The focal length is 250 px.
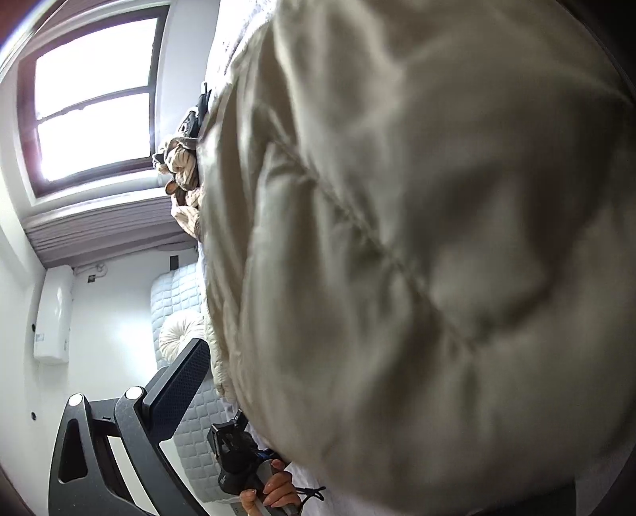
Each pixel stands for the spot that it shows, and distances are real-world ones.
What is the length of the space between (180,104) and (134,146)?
1.746 feet

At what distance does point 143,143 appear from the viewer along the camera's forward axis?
1.447 m

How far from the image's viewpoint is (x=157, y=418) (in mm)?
60

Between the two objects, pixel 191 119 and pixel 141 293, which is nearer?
pixel 191 119

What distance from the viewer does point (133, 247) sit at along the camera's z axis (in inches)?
74.89

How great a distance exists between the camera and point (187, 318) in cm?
137.8

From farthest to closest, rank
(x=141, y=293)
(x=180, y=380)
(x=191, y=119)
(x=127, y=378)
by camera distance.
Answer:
(x=141, y=293)
(x=127, y=378)
(x=191, y=119)
(x=180, y=380)

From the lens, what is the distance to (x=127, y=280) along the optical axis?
178.5 cm

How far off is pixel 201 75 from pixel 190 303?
168.0cm

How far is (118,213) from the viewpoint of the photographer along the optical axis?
1527mm

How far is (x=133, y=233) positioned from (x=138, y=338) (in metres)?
0.953

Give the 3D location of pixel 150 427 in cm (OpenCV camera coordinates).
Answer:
(-5.4, 5.3, 5.6)

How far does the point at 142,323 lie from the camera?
5.269ft

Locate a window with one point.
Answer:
(95, 95)

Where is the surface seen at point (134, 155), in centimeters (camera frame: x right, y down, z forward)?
(-148.8, -95.2, 148.8)

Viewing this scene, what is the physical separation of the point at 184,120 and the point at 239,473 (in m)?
1.084

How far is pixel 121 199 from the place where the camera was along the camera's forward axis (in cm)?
149.5

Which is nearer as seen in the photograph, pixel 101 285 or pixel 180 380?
pixel 180 380
